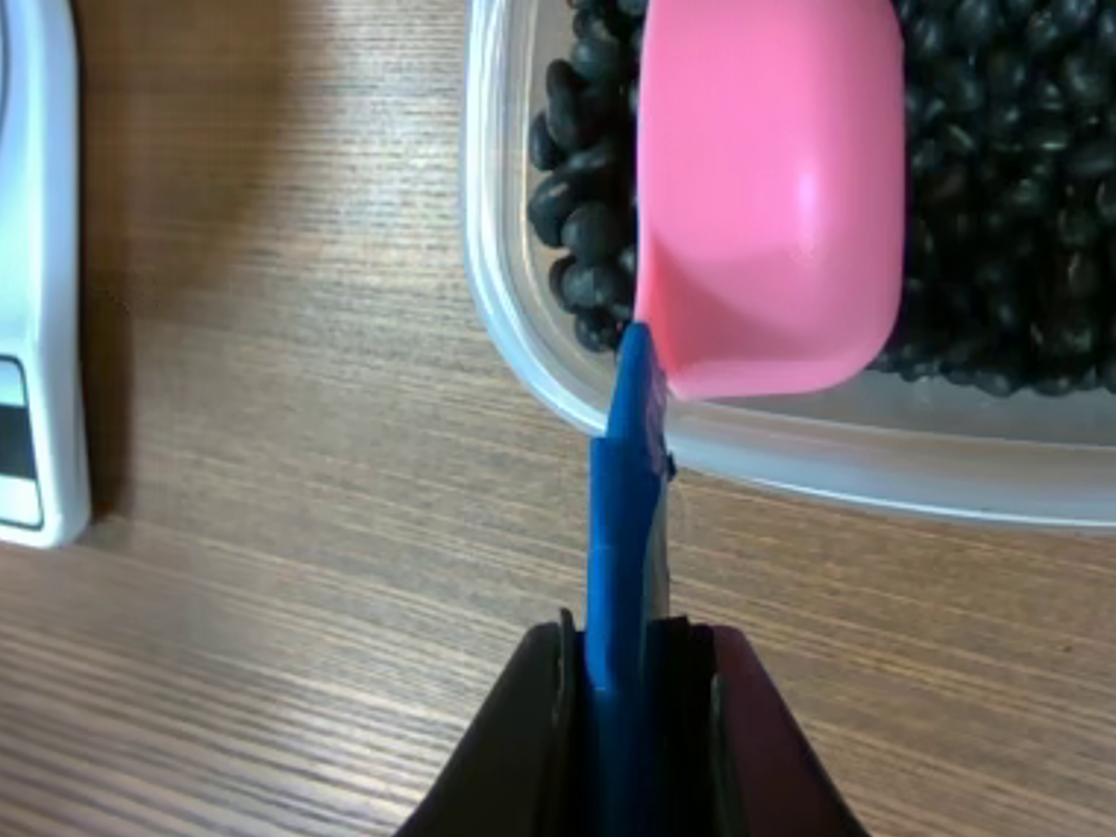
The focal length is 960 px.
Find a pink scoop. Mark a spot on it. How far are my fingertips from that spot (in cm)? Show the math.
Where the fingertips would meet: at (640, 674), depth ≈ 9.5 cm
Pink scoop: at (773, 116), depth ≈ 12.6 cm
Forward = object depth - fingertip depth = 12.6 - 9.5 = 3.1 cm
Right of the fingertips ≈ 1.8 cm
Down from the fingertips ≈ -6.2 cm
Straight-line distance = sqrt(forward^2 + right^2 + down^2) = sqrt(3.1^2 + 1.8^2 + (-6.2)^2) = 7.2 cm
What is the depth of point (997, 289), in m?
0.175
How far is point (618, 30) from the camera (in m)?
0.168
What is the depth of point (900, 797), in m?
0.221
